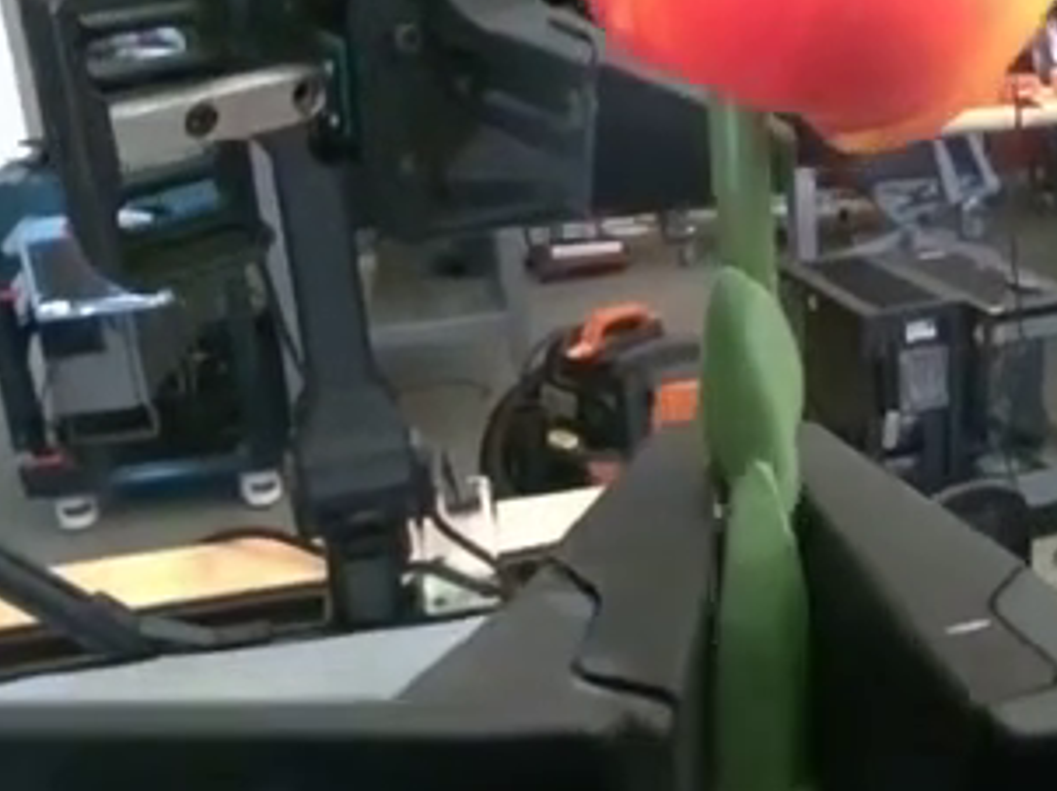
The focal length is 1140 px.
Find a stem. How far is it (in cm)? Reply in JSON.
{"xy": [729, 131], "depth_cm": 9.3}
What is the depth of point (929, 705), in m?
0.07
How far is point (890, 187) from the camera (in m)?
3.68
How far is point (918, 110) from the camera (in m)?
0.09
